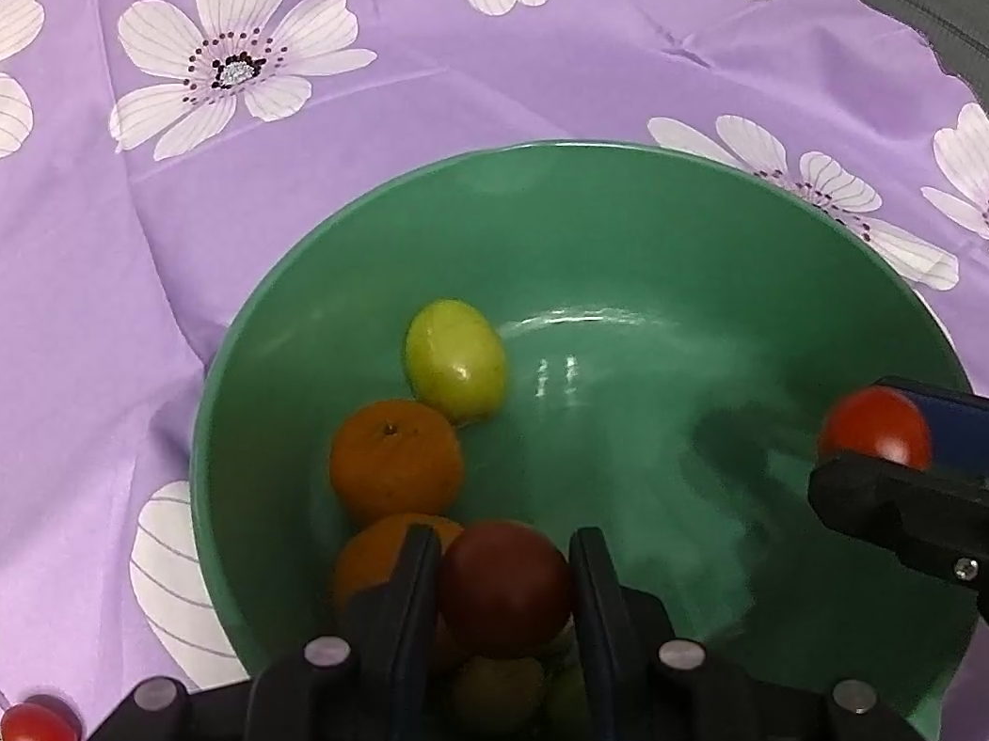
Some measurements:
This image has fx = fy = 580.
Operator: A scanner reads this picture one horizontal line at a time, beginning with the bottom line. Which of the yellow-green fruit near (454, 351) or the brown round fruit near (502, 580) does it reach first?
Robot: the brown round fruit
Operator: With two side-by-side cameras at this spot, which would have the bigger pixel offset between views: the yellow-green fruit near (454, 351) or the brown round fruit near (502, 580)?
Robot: the brown round fruit
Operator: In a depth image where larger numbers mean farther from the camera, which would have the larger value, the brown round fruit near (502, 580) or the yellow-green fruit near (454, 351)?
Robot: the yellow-green fruit
